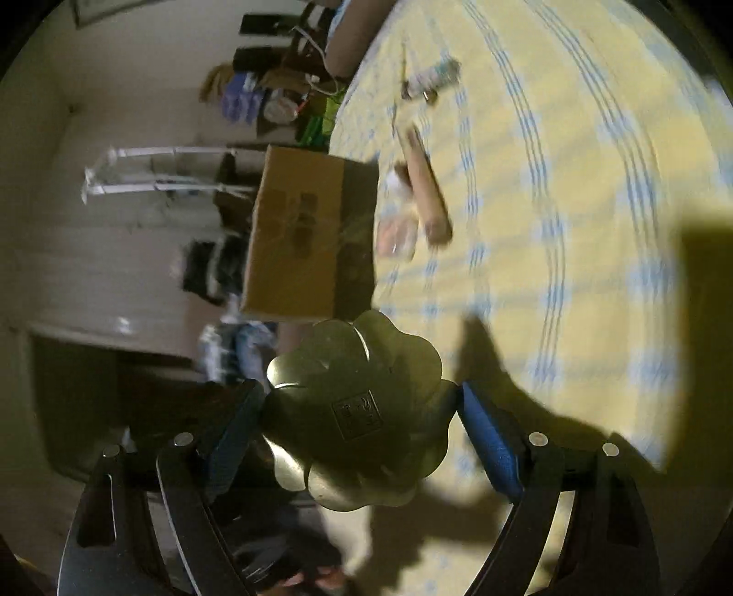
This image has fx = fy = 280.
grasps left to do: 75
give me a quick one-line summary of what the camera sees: A gripper holds a flower-shaped metal dish beside a checked cloth with a few small items on it, with a cardboard box and a cluttered room beyond.
In the actual world, pixel <524, 104> is how far from the flower-shaped metal dish near <355, 407>? In cm, please. Reply in plain English. The distance is about 16.1 centimeters.
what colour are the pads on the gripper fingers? Blue
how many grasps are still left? There are 75 grasps left to do.
